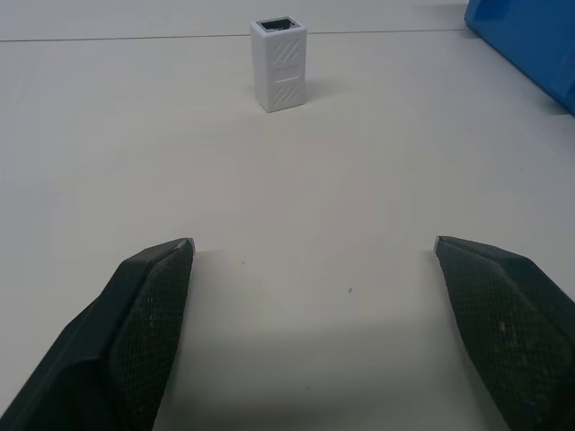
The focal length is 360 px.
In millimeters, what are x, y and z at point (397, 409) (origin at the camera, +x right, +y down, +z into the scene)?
(25, 44, 80)

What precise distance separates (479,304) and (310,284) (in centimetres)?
4.3

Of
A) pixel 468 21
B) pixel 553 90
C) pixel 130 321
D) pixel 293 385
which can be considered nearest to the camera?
pixel 130 321

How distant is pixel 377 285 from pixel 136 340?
0.065 meters

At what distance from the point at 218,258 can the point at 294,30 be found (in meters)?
0.099

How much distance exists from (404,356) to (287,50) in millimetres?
124

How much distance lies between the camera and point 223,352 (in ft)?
0.292

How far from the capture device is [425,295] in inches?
3.88

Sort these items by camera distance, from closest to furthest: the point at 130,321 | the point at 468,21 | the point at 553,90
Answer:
1. the point at 130,321
2. the point at 553,90
3. the point at 468,21

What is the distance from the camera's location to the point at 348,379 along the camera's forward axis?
8.4 cm

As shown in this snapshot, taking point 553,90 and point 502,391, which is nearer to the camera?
point 502,391

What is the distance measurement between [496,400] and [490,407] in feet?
0.050

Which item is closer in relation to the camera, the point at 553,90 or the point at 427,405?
the point at 427,405

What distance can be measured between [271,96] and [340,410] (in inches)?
5.01

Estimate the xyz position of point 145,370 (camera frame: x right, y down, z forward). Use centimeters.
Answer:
(-2.7, 2.9, 6.7)

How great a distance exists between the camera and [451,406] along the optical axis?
0.265 ft

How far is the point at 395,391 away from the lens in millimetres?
82

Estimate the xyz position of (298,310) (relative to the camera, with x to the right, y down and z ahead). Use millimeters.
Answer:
(3, 25, 96)

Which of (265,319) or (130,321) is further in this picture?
(265,319)

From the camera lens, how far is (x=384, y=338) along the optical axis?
0.297 feet

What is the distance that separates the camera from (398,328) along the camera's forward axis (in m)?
0.093

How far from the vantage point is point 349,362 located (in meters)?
0.087

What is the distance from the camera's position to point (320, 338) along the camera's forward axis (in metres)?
0.091
